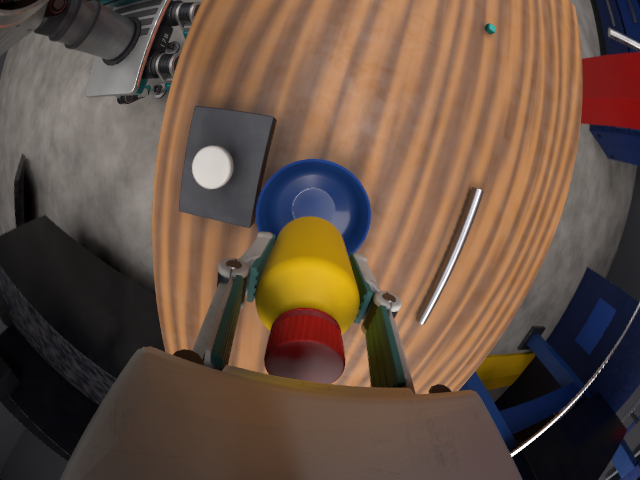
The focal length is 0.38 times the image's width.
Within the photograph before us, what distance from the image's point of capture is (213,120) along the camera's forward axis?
0.28 metres

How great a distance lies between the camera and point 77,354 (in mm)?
542

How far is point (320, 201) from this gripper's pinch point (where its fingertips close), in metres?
0.19

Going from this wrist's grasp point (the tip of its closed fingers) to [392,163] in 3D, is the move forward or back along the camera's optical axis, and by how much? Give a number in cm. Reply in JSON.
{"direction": "forward", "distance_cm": 16.6}

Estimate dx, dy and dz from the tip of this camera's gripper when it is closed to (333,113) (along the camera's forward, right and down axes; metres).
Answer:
(0.139, 0.027, -0.200)

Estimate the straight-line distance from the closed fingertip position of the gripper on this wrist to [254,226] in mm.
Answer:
220

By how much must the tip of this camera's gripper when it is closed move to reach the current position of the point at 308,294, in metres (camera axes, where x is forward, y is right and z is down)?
(-0.059, 0.002, 0.006)

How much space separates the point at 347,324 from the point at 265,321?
0.04 m

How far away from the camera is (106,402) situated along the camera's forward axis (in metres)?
0.03

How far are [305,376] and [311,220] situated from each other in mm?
120

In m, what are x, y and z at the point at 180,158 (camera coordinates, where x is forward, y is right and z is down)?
(0.322, -0.221, -0.129)

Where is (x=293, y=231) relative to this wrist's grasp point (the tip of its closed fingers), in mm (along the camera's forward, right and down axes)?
(-5, -11, -26)

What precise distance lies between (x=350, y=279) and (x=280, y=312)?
0.04 metres

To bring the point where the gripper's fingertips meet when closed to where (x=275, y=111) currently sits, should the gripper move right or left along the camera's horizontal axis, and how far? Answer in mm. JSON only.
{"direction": "left", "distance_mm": 56}

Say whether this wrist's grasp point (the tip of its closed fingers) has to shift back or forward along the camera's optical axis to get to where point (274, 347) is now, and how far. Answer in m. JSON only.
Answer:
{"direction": "back", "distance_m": 0.086}

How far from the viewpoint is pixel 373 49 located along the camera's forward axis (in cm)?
27.3

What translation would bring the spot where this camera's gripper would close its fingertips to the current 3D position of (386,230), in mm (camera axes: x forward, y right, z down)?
(202, 113, -35)

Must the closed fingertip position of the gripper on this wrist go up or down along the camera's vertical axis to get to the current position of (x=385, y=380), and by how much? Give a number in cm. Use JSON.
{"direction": "down", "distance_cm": 3.7}

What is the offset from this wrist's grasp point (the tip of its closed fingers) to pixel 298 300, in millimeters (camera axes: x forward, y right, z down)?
(-60, -3, 9)

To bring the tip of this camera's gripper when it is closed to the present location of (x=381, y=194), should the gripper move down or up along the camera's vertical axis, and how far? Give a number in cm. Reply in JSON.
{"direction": "up", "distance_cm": 8.9}
